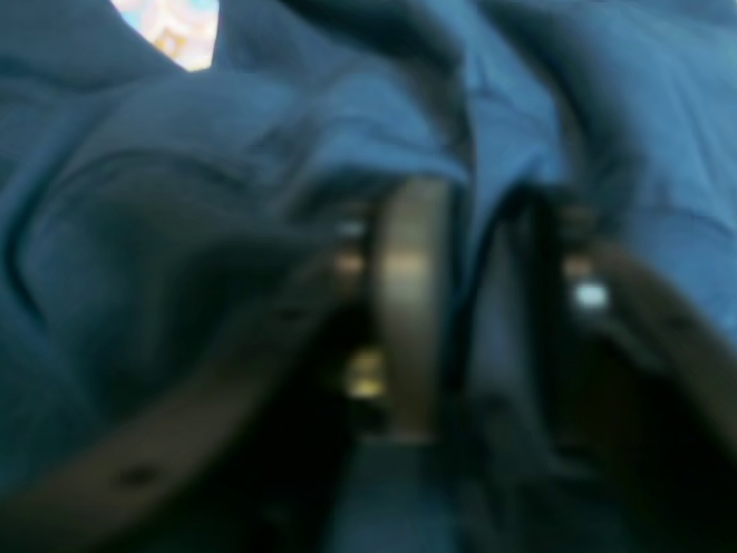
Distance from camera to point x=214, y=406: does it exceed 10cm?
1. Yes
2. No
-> 2. No
